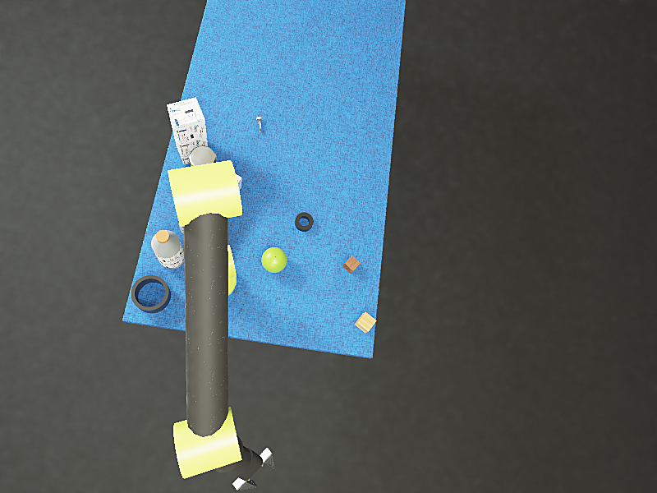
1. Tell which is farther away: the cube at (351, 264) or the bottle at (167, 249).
the cube
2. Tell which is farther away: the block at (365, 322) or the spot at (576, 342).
the spot at (576, 342)
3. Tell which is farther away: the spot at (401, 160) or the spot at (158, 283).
the spot at (401, 160)
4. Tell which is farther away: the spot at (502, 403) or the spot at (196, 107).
the spot at (502, 403)
